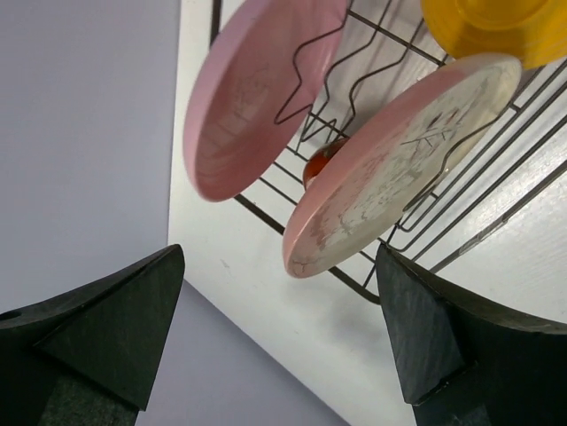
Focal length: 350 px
The depth of the point at (438, 117) is 18.5 centimeters.
Measured in 3D, the distance from the point at (19, 287) to the point at (72, 263) is 8.4 centimeters.
Out of the point at (222, 20) and the point at (143, 160), the one further from the camera is the point at (143, 160).
Comparing the point at (19, 287) with the point at (291, 32), the object at greater depth is the point at (19, 287).
From where the picture was taken, the point at (72, 263) is about 59.7 centimeters away.
